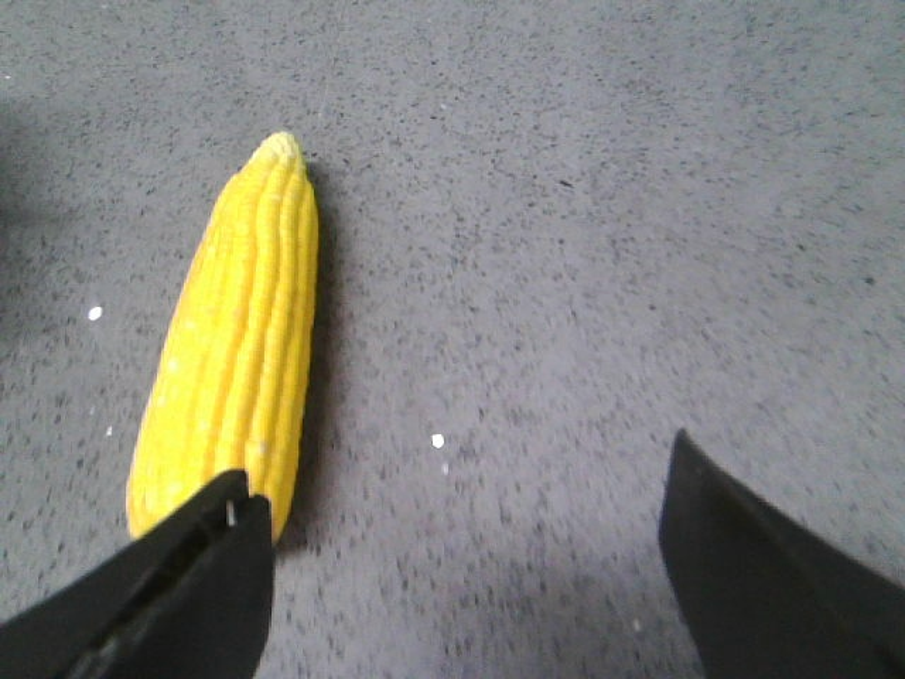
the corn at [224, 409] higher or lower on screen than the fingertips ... higher
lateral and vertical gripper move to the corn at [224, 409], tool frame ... left 74 millimeters, down 31 millimeters
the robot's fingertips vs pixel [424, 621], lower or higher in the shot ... higher
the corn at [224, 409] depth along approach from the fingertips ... 96 millimeters
